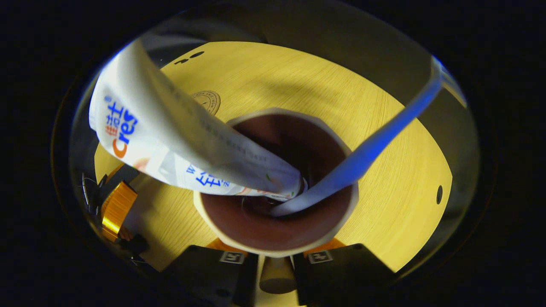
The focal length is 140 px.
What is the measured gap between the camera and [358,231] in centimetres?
12.8

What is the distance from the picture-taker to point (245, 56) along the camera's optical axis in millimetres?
246

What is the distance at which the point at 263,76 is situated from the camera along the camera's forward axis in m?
0.214

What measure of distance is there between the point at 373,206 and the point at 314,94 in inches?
8.16

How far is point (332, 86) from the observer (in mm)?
195

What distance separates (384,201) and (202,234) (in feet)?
0.840

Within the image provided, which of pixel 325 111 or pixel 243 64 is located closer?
pixel 325 111

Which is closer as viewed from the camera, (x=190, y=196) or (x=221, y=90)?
(x=190, y=196)

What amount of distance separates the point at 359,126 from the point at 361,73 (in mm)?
166

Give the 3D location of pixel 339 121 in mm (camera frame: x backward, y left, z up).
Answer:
(-174, -96, 57)

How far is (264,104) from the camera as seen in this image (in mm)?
193

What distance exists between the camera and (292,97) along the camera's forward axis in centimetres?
19.3

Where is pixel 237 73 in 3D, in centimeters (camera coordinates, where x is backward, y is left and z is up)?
(-22.4, 7.0, 19.2)

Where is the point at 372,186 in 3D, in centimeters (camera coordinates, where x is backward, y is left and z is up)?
(-14.5, -13.4, -4.4)

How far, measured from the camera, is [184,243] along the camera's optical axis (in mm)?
135

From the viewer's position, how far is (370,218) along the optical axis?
13.1 cm

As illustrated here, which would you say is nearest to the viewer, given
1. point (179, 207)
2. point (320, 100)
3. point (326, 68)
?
point (179, 207)

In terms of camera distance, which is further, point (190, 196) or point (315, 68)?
point (315, 68)

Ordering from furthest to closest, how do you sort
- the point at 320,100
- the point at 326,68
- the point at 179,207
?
the point at 326,68 → the point at 320,100 → the point at 179,207

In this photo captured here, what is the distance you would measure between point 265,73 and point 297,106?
114 mm

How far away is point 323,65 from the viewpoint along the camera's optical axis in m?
0.216

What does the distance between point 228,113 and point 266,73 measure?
12.2 centimetres

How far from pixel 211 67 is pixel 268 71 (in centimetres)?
15.8
